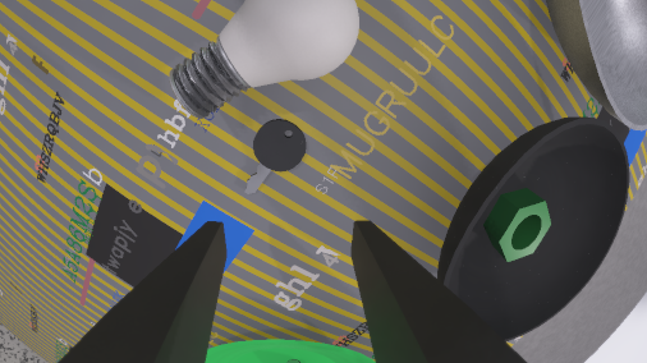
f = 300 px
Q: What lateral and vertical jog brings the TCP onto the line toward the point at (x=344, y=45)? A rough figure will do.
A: Right: 2 cm, up: 7 cm.
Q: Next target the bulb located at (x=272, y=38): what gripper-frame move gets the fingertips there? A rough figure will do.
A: Left: 0 cm, up: 7 cm, forward: 0 cm.
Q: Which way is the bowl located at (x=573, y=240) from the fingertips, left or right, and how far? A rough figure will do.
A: Right: 21 cm.
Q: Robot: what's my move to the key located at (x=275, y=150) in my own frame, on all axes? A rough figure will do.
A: Left: 1 cm, up: 2 cm, forward: 4 cm.
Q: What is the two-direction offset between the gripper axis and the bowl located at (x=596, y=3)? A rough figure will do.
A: Right: 21 cm, up: 13 cm.
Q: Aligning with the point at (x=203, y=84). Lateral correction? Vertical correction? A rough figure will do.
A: Left: 3 cm, up: 6 cm.
